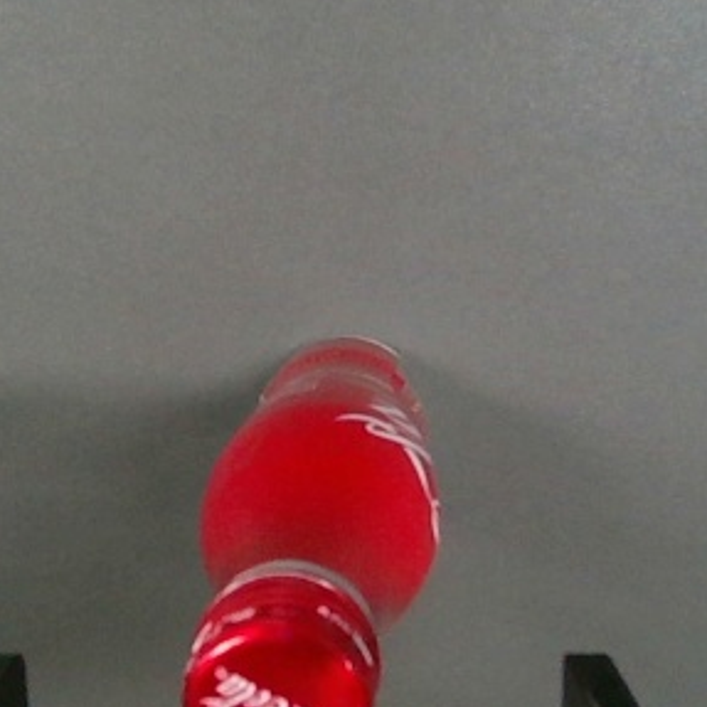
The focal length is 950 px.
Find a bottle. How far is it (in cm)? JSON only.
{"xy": [319, 508], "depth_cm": 17.5}
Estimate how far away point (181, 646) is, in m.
0.328
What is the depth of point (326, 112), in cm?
29.9
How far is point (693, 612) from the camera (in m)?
0.322
